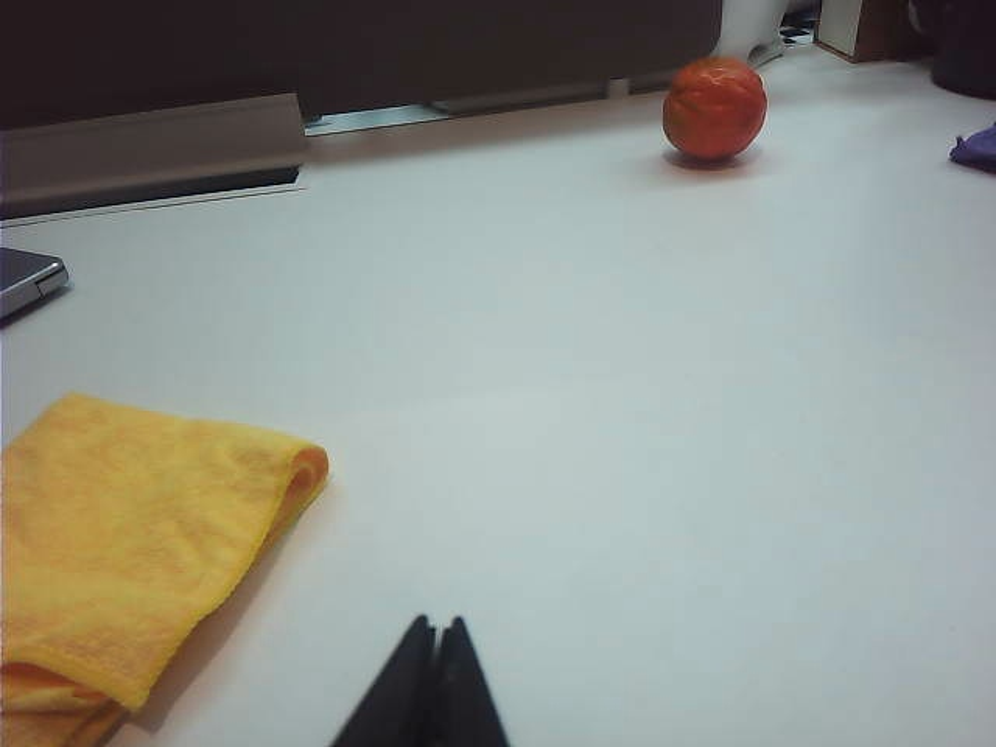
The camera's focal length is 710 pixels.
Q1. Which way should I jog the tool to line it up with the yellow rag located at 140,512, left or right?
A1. Left

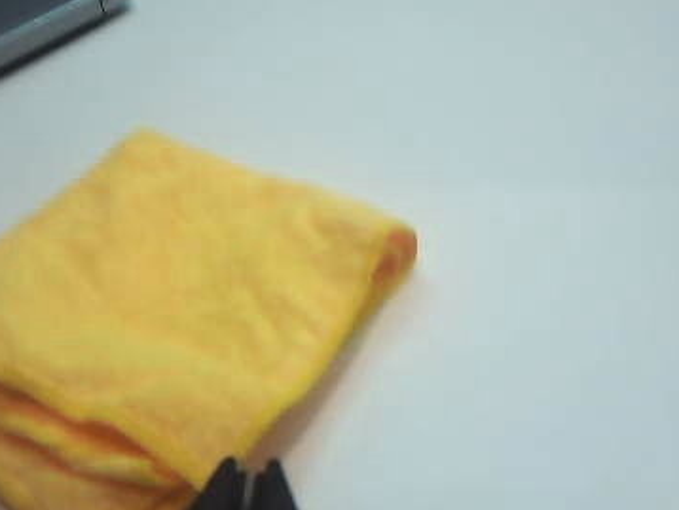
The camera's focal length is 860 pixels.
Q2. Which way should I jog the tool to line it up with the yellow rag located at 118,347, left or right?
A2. Left

